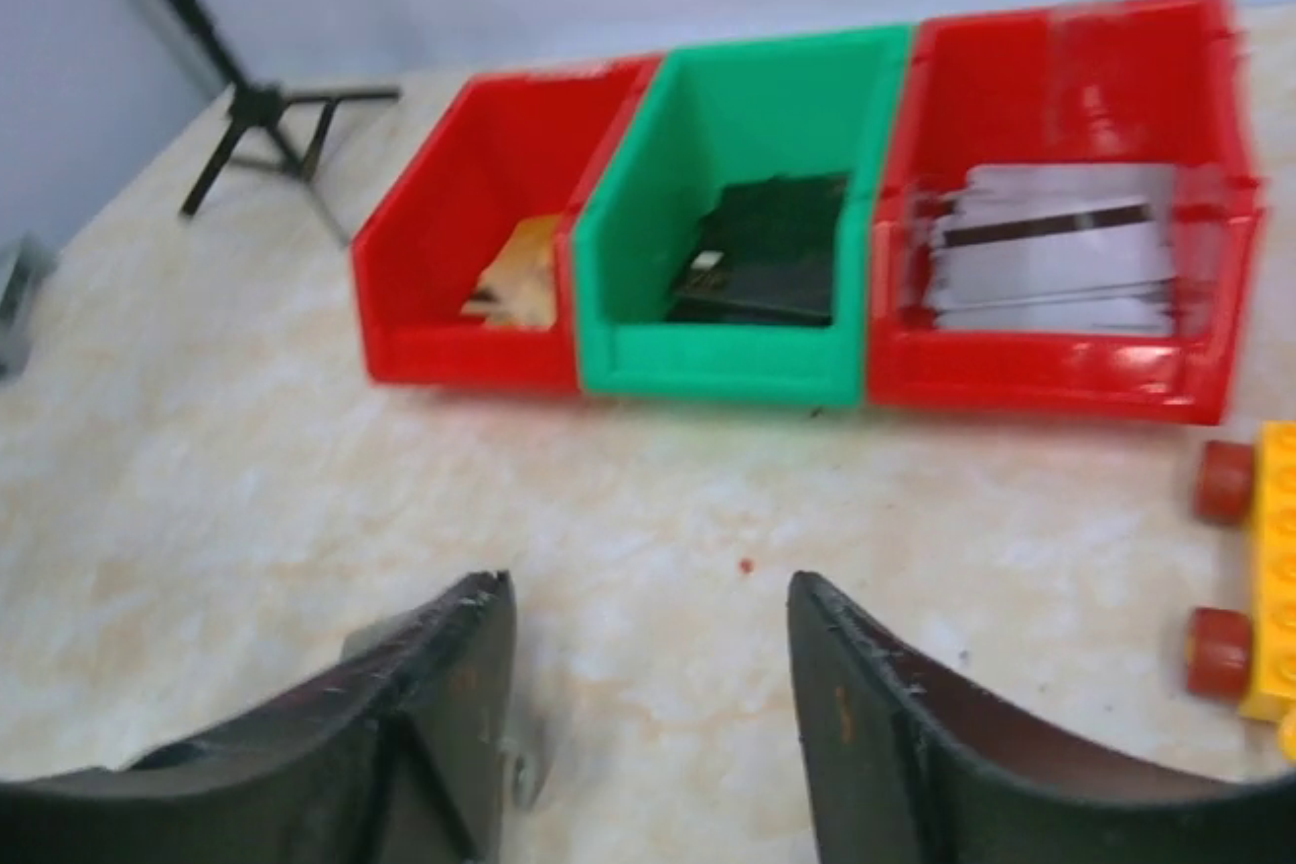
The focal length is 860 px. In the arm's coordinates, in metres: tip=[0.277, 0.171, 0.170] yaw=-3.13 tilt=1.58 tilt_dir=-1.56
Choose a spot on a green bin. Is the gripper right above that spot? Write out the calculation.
Green bin: pixel (762, 111)
Where the gripper would land: (796, 858)
Gap right in the image ≈ 0.028 m (measured parallel to the ground, though from here the point appears left of the landing spot)
Gap up in the image ≈ 0.333 m
Image right, in the arm's axes = (cos(yaw), sin(yaw)) = (cos(-3.13), sin(-3.13)) = (-1.000, -0.012)
Image up, in the arm's axes = (-sin(yaw), cos(yaw)) = (0.012, -1.000)
Move = gap right × image right + gap up × image up = 0.028 × (-1.000, -0.012) + 0.333 × (0.012, -1.000) = (-0.024, -0.333) m
Target = tip + move = (0.277, 0.171) + (-0.024, -0.333) = (0.253, -0.162) m
Length of the move = √((-0.024)² + (-0.333)²) = 0.334 m
Lined up (within 0.02 m)? 0.334 ≥ 0.02, so no
